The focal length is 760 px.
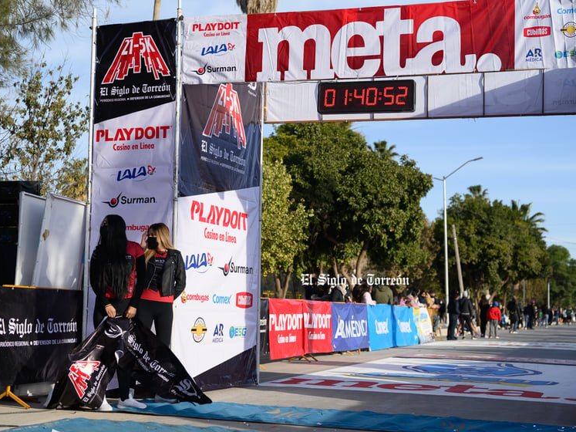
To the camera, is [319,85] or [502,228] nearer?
[319,85]

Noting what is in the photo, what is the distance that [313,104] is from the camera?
10937mm

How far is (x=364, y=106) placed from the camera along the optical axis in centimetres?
999

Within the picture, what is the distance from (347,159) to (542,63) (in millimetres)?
34429

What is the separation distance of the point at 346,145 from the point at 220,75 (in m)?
34.7

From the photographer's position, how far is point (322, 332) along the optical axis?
58.8 ft

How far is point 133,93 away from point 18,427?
4708 millimetres

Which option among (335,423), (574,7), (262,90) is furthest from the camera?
(262,90)

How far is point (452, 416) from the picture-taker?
826 centimetres

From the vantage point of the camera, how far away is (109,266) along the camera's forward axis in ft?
28.4

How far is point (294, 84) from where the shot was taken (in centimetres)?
1132

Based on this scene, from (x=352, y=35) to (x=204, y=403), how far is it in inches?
194

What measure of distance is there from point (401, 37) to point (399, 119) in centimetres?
109

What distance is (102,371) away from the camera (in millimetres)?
8427

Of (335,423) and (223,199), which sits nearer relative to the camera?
(335,423)

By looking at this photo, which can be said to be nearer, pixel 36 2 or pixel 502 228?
pixel 36 2

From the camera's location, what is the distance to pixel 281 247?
3806cm

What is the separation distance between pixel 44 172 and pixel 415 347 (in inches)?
470

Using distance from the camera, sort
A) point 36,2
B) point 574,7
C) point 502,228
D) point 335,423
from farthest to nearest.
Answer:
point 502,228 → point 36,2 → point 574,7 → point 335,423

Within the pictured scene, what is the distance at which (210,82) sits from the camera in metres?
10.1

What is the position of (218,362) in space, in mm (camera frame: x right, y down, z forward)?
(-947, 2006, 10417)

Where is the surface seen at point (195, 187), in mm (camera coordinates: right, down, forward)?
(-1222, -382, 10073)

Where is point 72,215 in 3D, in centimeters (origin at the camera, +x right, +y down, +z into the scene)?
(-296, -1, 1045)
